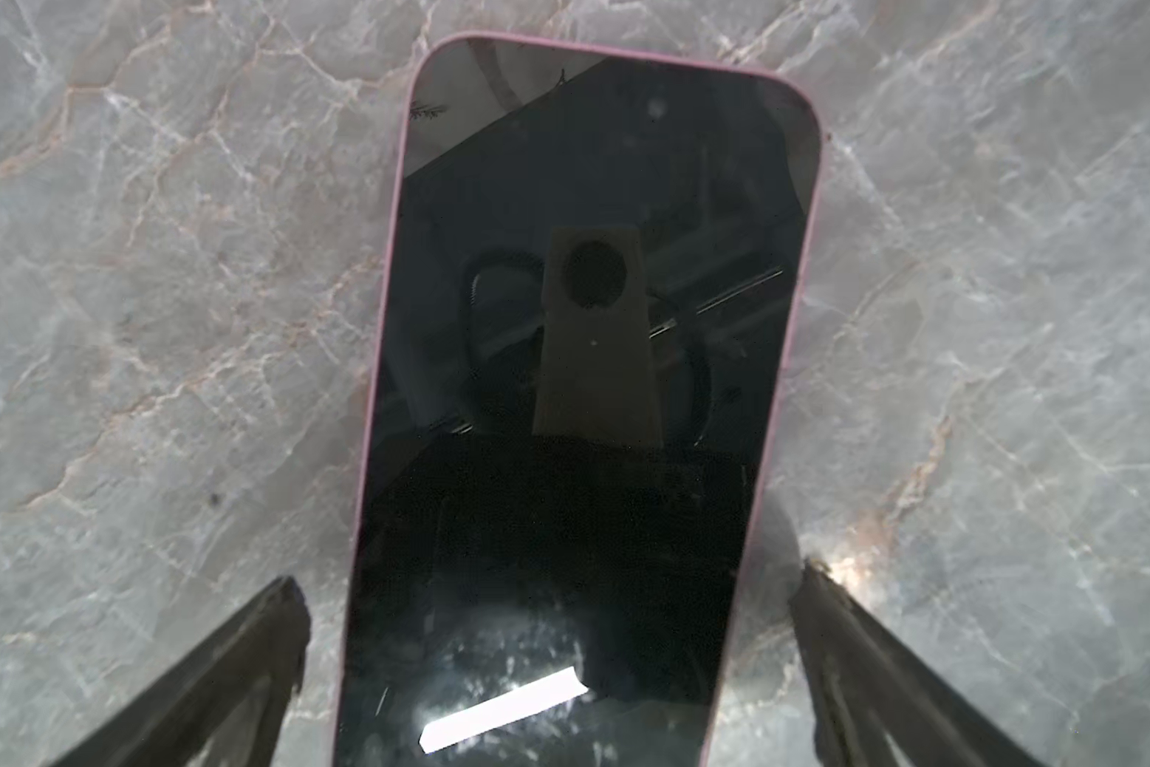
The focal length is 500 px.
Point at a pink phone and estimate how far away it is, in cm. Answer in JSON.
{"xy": [599, 238], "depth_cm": 8.8}
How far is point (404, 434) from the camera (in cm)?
9.2
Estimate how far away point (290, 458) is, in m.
0.103
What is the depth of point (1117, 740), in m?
0.095
